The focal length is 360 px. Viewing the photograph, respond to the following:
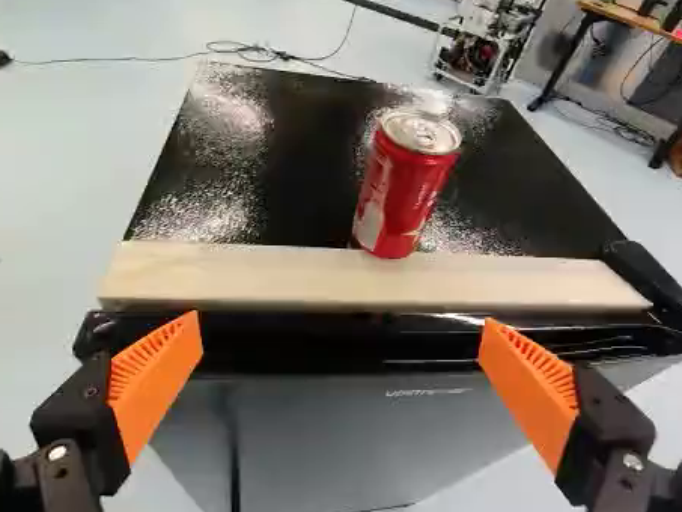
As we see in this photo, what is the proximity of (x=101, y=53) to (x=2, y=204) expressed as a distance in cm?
139.1

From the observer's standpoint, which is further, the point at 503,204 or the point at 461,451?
the point at 461,451

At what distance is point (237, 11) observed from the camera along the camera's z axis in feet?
10.09

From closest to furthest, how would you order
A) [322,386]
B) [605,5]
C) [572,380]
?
1. [572,380]
2. [322,386]
3. [605,5]

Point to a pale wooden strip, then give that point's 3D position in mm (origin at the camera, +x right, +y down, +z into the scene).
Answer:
[344,279], at (2, 17, 273)

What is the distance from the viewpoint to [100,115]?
5.648 feet

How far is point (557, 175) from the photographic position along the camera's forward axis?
435mm

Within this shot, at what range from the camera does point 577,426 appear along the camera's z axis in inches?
4.51

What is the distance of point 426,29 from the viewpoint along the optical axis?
12.142 ft

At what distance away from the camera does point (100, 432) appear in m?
0.11

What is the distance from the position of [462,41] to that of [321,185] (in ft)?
9.68

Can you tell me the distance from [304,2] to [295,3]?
0.468 feet

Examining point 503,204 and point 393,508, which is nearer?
point 503,204

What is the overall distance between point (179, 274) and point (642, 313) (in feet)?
1.25

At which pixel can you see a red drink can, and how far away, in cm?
[407,184], 23.5 cm

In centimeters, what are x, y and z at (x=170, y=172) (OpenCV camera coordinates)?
(-16.2, -7.9, 33.8)

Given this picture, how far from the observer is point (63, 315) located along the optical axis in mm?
1037

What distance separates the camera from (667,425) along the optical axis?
1150 millimetres

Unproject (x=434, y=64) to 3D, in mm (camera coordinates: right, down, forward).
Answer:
(728, -1510, 2771)
